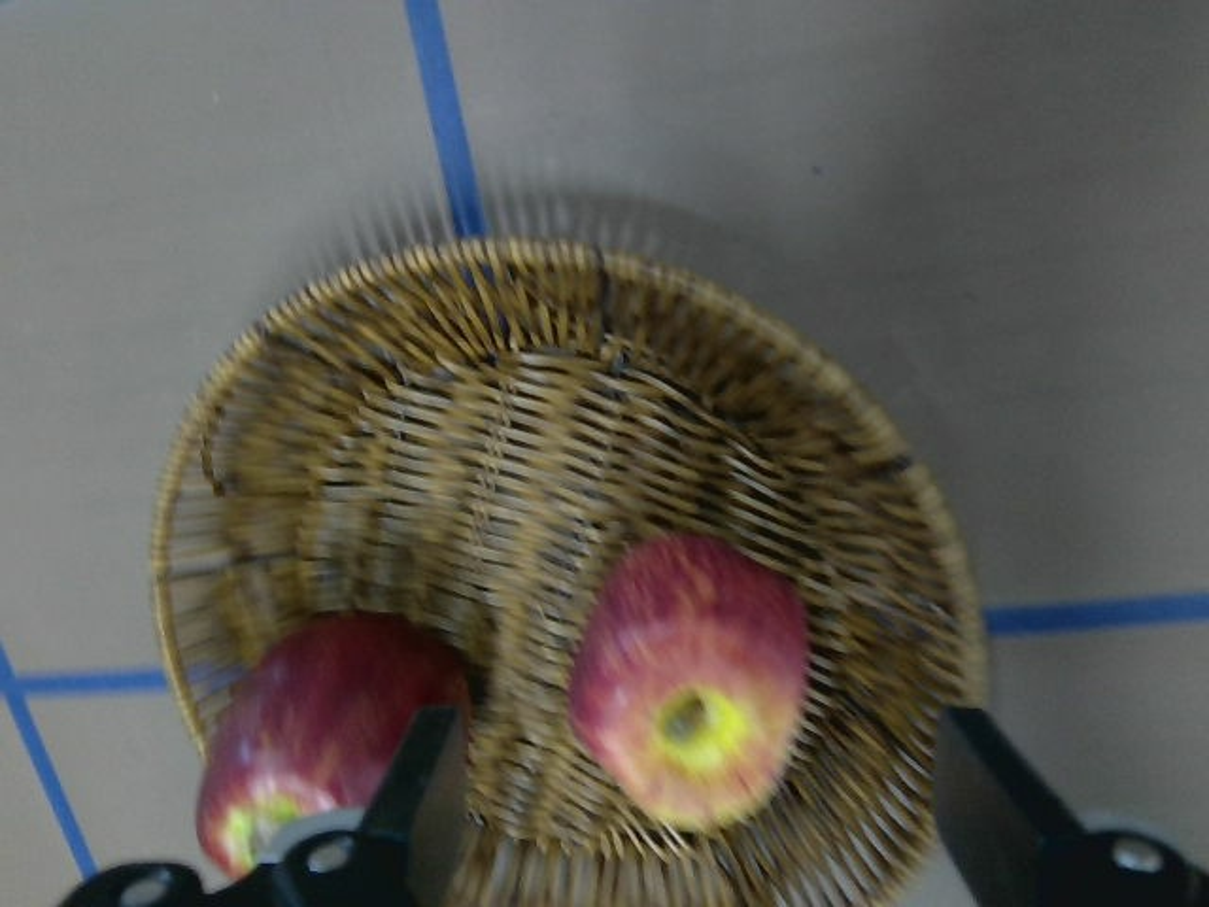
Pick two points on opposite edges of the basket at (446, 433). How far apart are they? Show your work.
Real size ≈ 24.6 cm
Edge pixels: (153, 569), (967, 576)
Size in the image = √((967 - 153)² + (576 - 569)²) = 814 px
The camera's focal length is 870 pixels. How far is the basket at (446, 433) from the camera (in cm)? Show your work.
Depth = focal length × real size / size in the image = 870 × 24.6 / 814 = 26.3 cm
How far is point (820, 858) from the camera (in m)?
0.274
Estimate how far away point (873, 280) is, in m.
0.232
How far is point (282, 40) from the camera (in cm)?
23.8
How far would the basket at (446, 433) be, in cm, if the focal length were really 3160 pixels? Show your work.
Depth = focal length × real size / size in the image = 3160 × 24.6 / 814 = 95.5 cm
